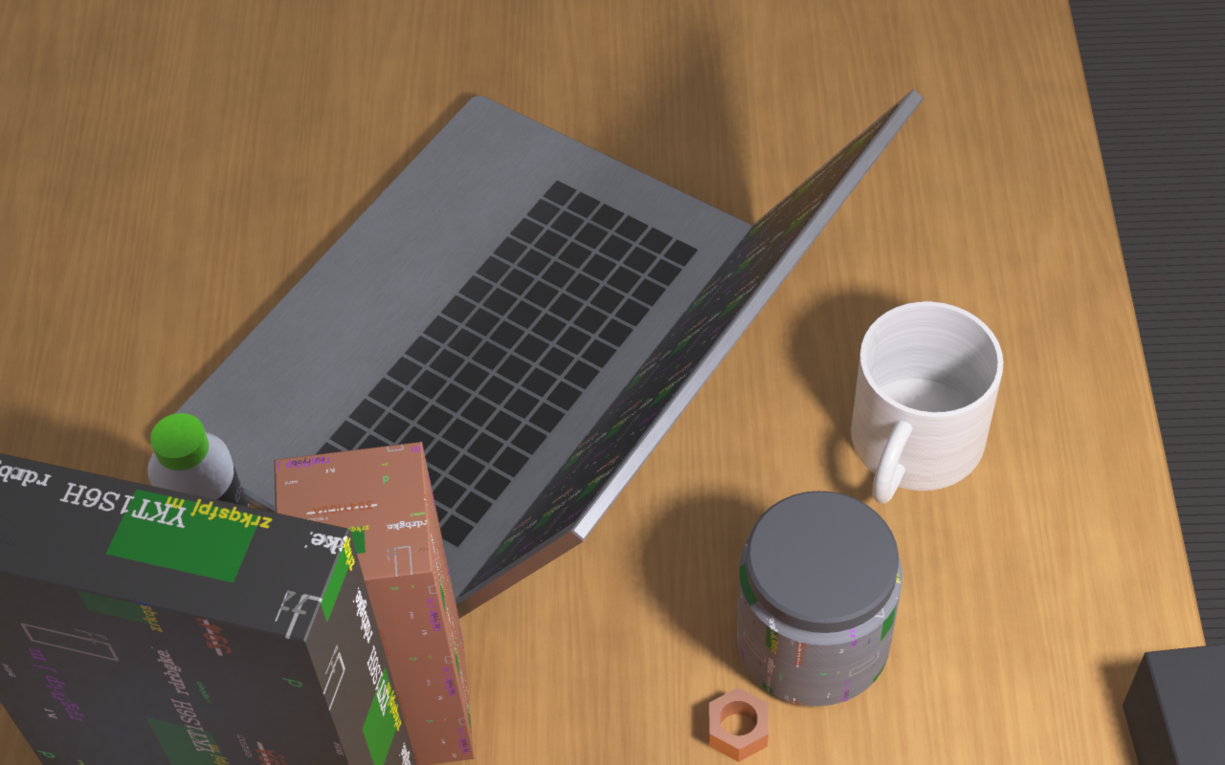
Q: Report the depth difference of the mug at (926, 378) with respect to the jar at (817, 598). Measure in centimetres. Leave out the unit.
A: 19.1
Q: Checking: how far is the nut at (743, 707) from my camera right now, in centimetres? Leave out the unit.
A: 106.8
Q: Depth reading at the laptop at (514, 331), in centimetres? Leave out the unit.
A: 121.7
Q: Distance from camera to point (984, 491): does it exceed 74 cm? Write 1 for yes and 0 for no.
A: 1
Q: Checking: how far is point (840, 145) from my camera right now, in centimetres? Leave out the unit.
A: 131.4
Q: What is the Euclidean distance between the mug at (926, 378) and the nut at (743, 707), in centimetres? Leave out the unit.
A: 25.4
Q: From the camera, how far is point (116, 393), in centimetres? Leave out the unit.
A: 121.6
